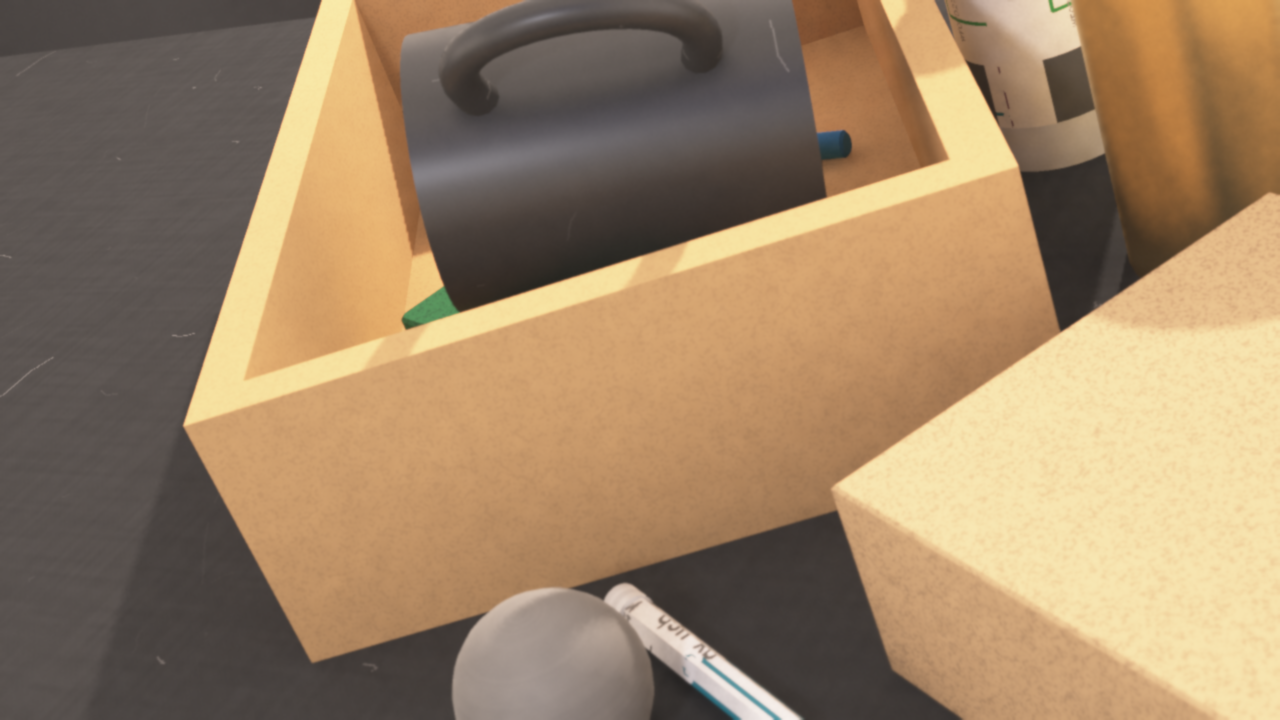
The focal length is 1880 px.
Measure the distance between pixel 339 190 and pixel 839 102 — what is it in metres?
0.177

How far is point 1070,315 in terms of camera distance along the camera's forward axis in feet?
1.629

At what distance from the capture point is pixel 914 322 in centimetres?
43.3

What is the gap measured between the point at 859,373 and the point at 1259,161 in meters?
0.110

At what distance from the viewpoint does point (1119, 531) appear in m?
0.338

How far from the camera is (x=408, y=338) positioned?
44.0 centimetres

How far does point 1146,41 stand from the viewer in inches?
17.54

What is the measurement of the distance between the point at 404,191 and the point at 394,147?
1.8cm

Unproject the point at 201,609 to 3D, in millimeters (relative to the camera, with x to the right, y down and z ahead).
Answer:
(-120, 68, 514)

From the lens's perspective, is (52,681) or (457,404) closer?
(457,404)

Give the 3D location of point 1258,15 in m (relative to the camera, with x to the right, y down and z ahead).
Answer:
(0.142, -0.079, 0.431)

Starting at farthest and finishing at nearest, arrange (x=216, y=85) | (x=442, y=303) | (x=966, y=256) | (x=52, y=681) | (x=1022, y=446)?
(x=216, y=85)
(x=442, y=303)
(x=52, y=681)
(x=966, y=256)
(x=1022, y=446)

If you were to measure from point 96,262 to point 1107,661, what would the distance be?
0.541 meters

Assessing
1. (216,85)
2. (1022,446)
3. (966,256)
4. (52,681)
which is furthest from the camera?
(216,85)

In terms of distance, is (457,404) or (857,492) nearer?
(857,492)

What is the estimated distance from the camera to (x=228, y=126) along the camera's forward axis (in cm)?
84.6

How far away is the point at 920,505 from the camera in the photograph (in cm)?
36.3

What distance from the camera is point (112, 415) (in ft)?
2.082

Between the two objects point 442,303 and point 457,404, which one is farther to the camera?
point 442,303

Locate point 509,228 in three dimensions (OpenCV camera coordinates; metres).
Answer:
(-0.033, -0.033, 0.473)

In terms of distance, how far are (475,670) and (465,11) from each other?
360 mm

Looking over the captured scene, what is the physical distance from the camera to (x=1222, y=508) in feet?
1.097

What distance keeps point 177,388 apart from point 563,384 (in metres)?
0.242
